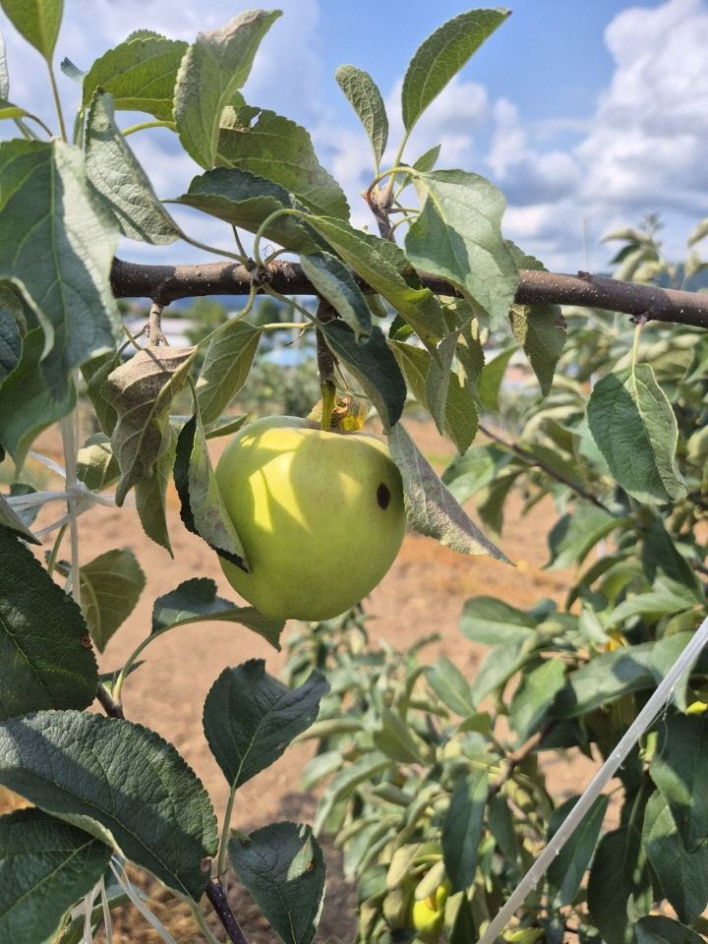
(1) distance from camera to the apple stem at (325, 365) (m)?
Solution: about 0.49 m
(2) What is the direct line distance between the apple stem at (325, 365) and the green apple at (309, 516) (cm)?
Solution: about 6 cm
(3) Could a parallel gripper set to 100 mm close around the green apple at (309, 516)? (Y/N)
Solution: Y
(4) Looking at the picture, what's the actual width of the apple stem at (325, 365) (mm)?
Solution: about 7 mm
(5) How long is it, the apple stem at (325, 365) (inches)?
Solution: about 2 in
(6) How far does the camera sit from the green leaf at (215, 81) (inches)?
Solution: about 17 in
